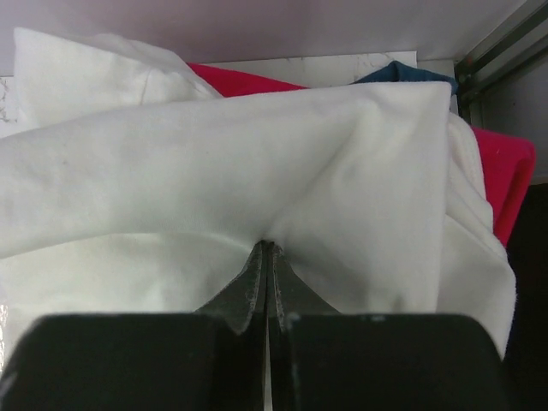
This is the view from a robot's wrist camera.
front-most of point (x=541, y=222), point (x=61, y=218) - Point (x=61, y=218)
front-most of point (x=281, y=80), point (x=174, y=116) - Point (x=174, y=116)
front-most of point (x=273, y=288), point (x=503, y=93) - Point (x=273, y=288)
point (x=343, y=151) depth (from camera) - 12.8 cm
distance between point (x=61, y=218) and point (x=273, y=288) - 8.2 cm
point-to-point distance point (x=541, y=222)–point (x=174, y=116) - 18.8 cm
